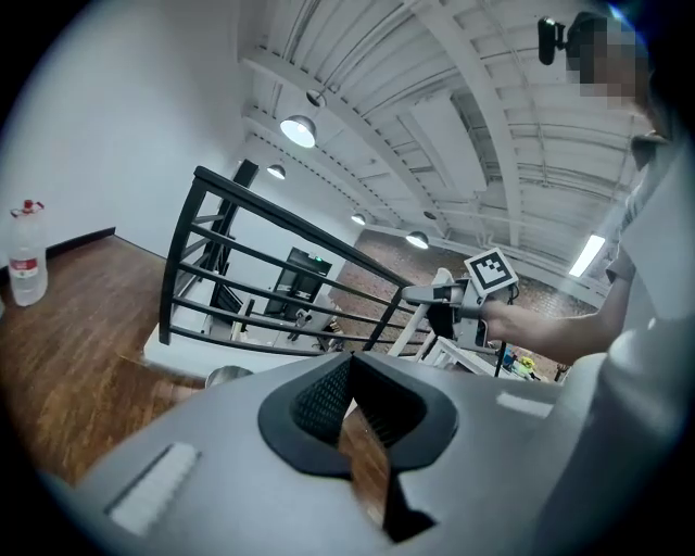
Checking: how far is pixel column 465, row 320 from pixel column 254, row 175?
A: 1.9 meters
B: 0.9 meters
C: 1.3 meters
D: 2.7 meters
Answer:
A
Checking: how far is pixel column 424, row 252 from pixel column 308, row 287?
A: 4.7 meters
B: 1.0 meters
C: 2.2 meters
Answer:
A
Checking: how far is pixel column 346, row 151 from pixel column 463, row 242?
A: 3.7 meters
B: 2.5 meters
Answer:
A
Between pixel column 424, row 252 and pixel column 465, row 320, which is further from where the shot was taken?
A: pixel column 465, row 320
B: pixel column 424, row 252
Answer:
B
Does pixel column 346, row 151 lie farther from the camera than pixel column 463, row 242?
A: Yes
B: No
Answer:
B
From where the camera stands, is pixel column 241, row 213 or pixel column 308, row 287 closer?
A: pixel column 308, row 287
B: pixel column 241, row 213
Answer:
B
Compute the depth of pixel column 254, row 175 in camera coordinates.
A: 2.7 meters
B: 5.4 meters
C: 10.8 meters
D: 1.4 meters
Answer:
D
